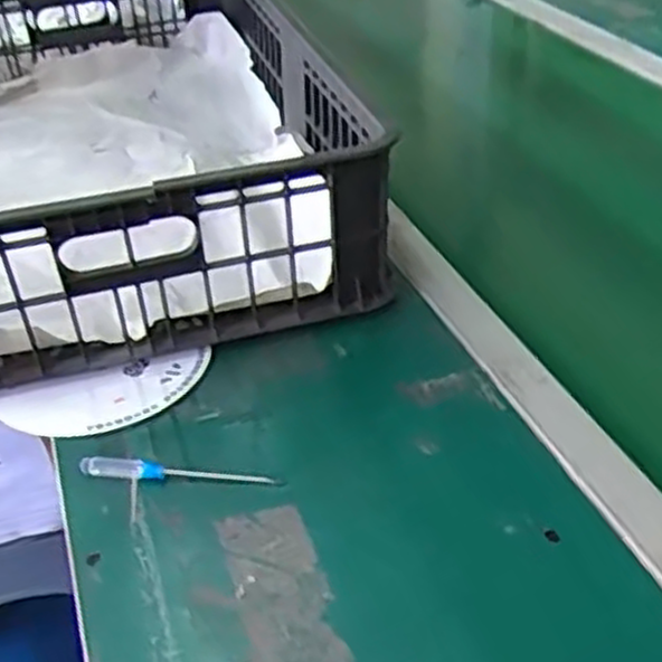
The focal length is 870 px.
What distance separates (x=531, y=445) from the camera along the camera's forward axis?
21.83 inches

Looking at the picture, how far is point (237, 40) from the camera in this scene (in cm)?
100.7

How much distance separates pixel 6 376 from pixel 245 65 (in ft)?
1.746

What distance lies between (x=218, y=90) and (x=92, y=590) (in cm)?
69.3

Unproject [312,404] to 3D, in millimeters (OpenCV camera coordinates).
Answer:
(-13, 51, 594)

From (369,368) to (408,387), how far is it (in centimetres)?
3.4

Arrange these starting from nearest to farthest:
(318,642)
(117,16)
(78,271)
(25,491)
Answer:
(318,642)
(78,271)
(25,491)
(117,16)

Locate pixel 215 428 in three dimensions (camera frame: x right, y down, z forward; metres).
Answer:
(-0.079, 0.067, 0.584)

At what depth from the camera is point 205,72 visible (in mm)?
1033

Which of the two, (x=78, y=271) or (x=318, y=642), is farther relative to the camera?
(x=78, y=271)

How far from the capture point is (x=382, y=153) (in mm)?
603

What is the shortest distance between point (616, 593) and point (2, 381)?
1.439 ft

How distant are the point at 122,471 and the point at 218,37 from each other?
2.101 ft

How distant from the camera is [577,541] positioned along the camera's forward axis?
1.615ft

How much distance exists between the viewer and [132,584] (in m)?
0.479

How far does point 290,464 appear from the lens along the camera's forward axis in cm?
54.9

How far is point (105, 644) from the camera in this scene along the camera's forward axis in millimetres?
447

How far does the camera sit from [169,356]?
0.641 metres

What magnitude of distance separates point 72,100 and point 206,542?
684mm

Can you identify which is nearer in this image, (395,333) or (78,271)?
(78,271)

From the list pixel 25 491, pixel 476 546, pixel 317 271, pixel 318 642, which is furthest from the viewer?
pixel 25 491

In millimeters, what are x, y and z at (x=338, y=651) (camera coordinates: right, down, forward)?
(4, 166, 441)

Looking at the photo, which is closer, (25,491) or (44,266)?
(44,266)
